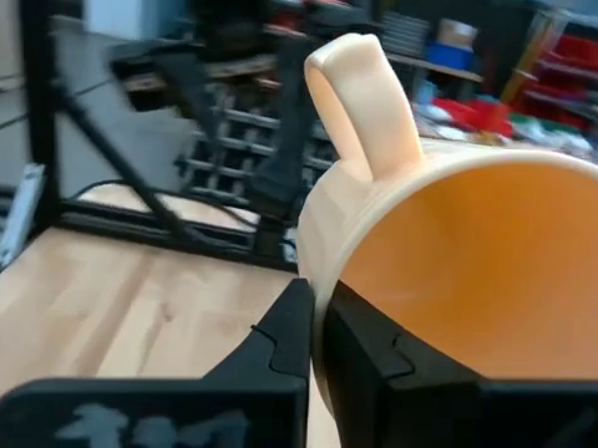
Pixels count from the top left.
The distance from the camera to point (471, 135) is 2.383 meters.
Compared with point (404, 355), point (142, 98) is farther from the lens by 0.235 meters.
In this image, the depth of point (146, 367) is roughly 0.449 meters.
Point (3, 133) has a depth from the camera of 2.806 meters.
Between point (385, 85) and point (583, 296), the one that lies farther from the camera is point (583, 296).
